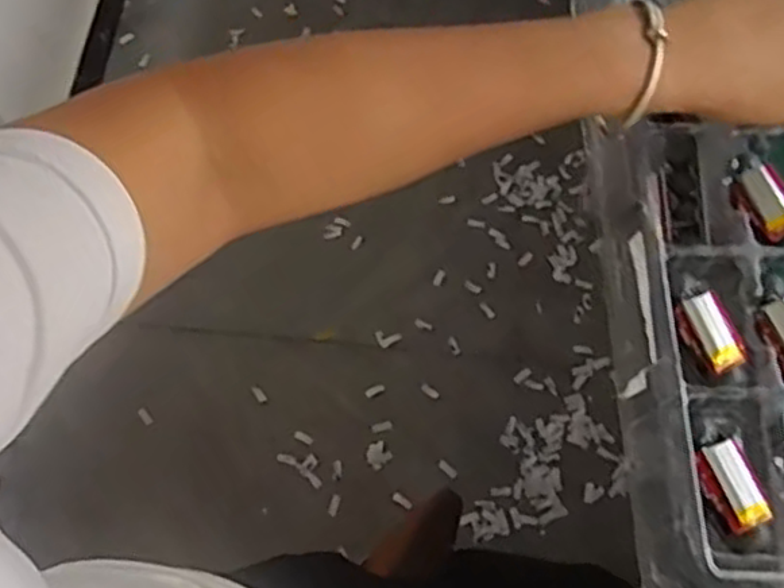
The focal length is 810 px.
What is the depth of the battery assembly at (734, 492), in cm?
35.0
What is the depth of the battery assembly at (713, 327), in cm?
38.0
